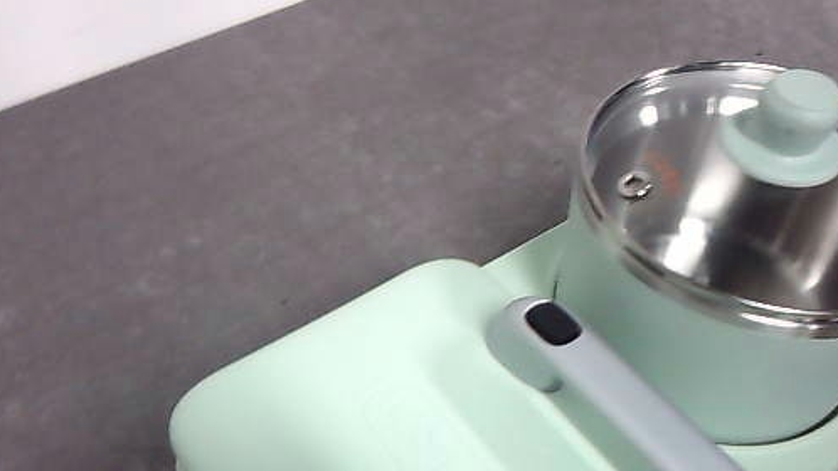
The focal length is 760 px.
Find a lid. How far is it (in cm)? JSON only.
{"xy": [753, 189], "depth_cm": 31.6}
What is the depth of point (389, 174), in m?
0.539
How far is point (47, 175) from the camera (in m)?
0.539
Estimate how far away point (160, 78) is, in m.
0.610
